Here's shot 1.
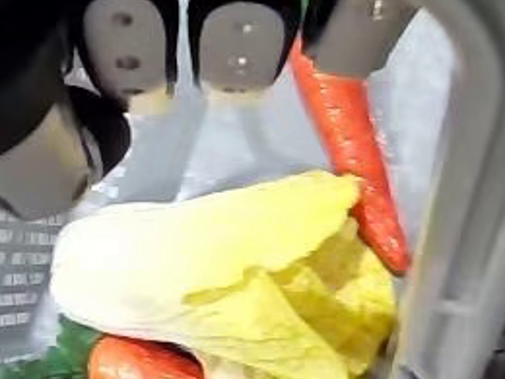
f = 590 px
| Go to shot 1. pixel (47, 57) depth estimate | 8 centimeters |
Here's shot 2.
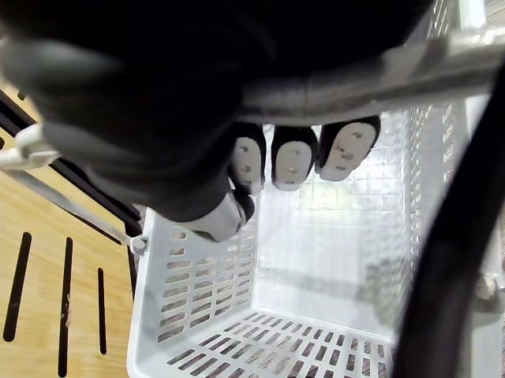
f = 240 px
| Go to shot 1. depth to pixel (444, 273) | 13 centimeters |
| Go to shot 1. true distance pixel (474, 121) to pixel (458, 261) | 4 centimeters |
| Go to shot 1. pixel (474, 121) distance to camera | 10 centimeters |
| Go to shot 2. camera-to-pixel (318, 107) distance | 7 centimeters |
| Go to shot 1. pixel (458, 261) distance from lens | 13 centimeters |
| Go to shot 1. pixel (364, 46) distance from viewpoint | 11 centimeters |
